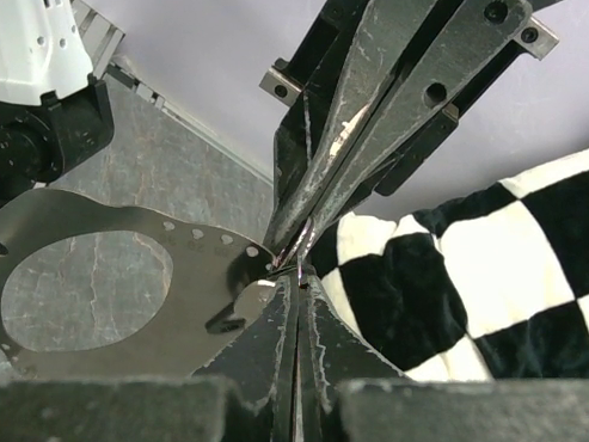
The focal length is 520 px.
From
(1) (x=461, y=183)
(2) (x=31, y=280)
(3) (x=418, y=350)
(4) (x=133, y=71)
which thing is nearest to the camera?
(2) (x=31, y=280)

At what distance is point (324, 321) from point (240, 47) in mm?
662

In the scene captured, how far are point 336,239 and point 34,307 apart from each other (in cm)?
38.8

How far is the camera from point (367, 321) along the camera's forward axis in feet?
2.104

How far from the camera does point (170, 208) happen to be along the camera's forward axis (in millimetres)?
622

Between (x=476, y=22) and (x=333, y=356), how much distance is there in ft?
0.442

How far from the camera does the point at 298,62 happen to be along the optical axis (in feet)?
0.749

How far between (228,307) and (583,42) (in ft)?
2.265

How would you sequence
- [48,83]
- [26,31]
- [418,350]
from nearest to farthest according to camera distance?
[26,31], [48,83], [418,350]

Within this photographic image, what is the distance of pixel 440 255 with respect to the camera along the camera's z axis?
649 mm

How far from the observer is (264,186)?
778 millimetres

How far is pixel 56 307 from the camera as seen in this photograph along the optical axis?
1.543 ft

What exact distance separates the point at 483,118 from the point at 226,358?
30.16 inches

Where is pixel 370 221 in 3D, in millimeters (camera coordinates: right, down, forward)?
(108, 1, 728)

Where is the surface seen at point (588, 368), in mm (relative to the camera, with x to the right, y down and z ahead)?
(358, 180, 615)

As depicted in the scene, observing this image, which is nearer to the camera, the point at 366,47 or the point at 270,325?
the point at 270,325

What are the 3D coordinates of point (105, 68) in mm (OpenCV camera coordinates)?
(-237, -191, 655)

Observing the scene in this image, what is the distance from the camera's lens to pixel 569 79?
2.336 ft

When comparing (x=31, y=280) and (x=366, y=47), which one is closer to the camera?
(x=366, y=47)

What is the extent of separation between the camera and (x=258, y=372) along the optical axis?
7.8 cm

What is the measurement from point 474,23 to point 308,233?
0.293 feet

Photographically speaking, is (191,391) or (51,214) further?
(51,214)

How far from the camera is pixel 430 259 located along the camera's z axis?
2.112 ft
